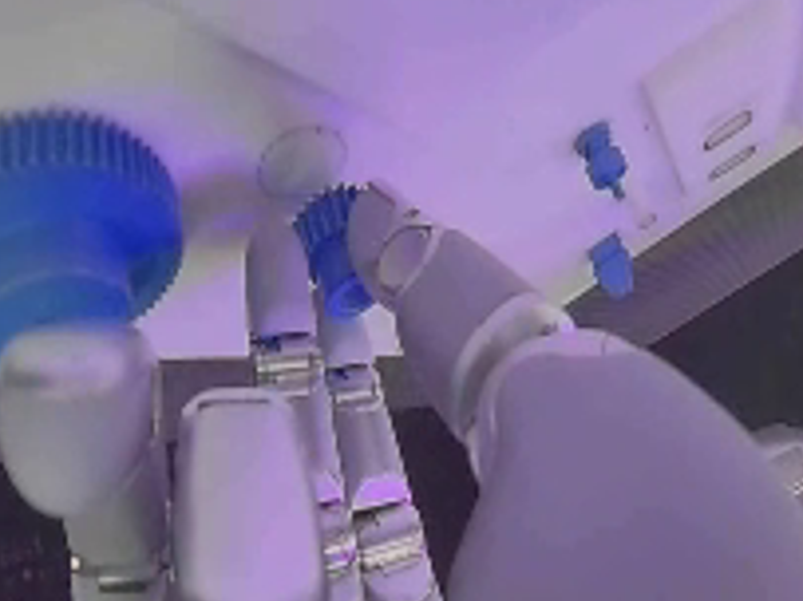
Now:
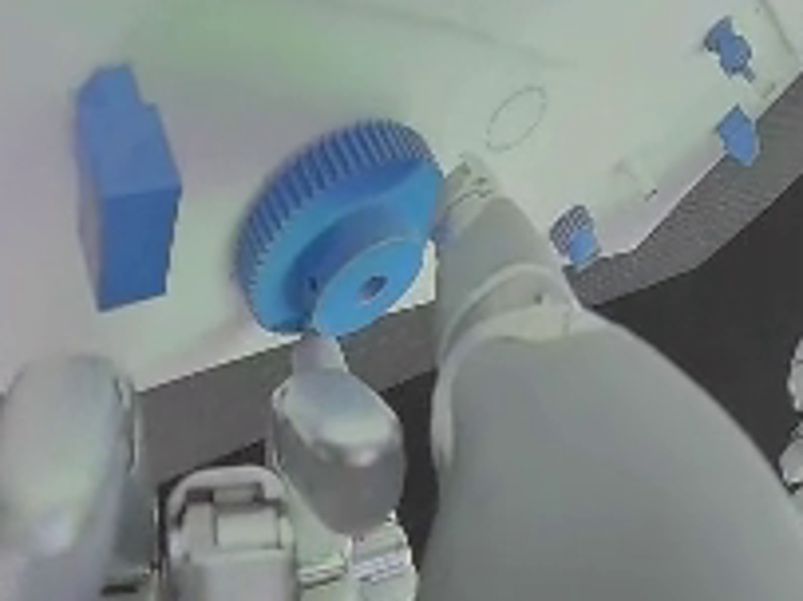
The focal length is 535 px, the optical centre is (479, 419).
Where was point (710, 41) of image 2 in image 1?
[580, 143]
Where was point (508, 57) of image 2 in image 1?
[279, 77]
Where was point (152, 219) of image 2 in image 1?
moved
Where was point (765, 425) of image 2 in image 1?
hidden
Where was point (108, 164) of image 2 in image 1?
moved
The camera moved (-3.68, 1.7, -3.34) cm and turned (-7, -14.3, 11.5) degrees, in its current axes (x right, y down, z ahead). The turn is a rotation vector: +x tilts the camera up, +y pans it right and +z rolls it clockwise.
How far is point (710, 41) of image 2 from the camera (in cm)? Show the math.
Match in image 1: (580, 143)
Lens distortion: too large to triangulate
Estimated depth ≈ 18.5 cm
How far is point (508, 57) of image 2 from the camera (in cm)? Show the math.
Match in image 1: (279, 77)
Lens distortion: too large to triangulate
Estimated depth ≈ 13.4 cm
